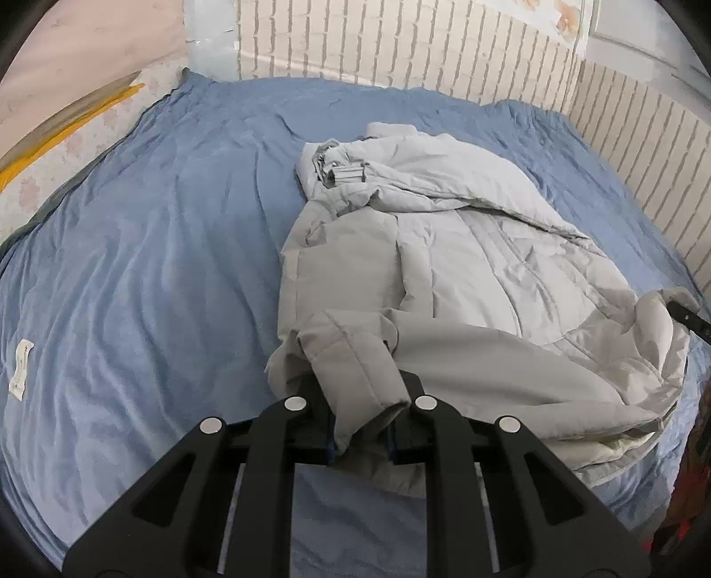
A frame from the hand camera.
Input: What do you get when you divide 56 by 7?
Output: Dividing 56 by 7 gives 8.
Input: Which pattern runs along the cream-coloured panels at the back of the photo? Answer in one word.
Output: Stripes
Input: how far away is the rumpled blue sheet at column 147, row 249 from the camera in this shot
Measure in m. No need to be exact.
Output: 0.28 m
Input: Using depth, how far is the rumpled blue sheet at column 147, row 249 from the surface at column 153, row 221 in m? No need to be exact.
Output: 0.06 m
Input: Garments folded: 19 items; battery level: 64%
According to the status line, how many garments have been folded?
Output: The status line says 19 items have been folded.
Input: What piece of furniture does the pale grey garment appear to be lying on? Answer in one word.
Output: Bed
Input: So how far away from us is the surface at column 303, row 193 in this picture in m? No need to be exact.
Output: 0.38 m
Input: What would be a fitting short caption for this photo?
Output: Robot gripper handling a grey garment
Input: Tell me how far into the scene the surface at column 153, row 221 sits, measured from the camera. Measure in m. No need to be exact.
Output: 0.32 m
